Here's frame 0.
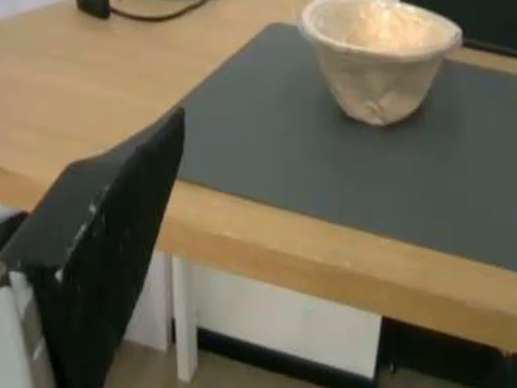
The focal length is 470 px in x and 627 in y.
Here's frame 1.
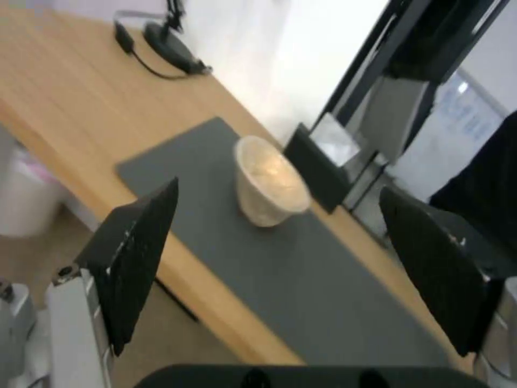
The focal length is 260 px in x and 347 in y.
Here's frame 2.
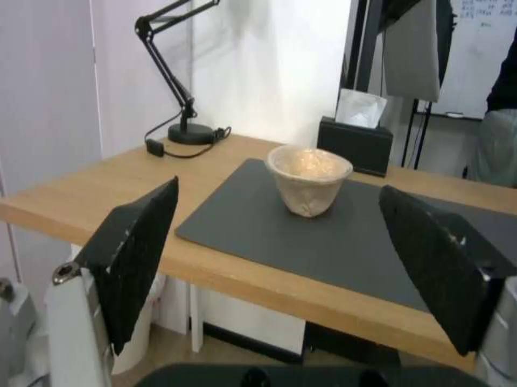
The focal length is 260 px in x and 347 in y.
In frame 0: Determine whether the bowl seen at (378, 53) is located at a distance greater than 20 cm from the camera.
Yes

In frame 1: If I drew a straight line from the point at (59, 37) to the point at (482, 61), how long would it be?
~311.4 cm

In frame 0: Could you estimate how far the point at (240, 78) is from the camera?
~52.1 cm

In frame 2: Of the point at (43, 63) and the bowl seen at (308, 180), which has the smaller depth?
The bowl seen at (308, 180)

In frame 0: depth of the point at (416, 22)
~51.3 cm

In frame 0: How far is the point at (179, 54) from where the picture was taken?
~57.6 cm

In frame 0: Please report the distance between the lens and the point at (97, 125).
~43.2 cm

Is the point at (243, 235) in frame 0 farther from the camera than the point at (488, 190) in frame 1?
No

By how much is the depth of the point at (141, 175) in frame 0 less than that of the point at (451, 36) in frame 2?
159.2 cm

